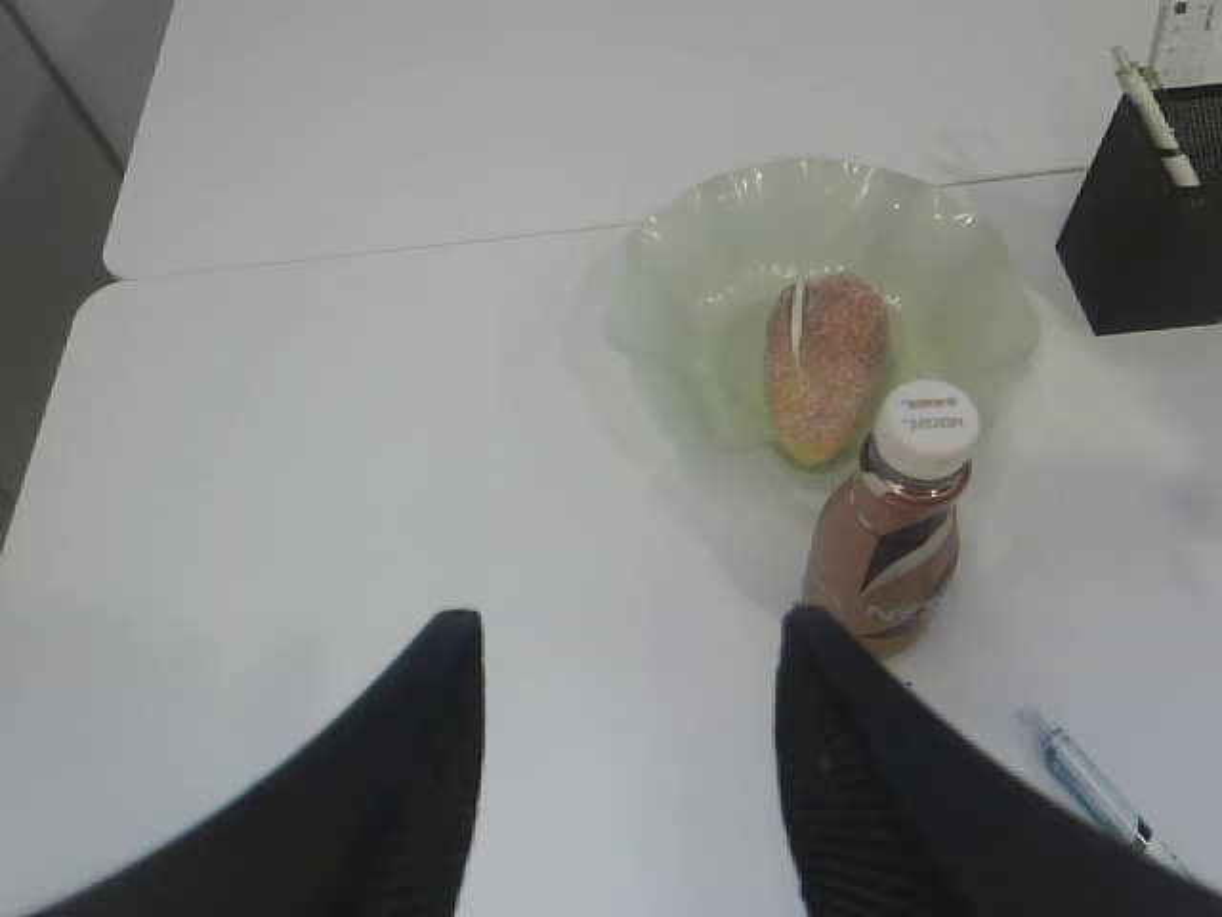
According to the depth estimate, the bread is 18.1 in from the camera.
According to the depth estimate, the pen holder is 18.5 in from the camera.
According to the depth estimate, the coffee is 13.3 in from the camera.
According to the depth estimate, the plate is 21.9 in from the camera.
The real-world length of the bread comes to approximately 3.9 in.
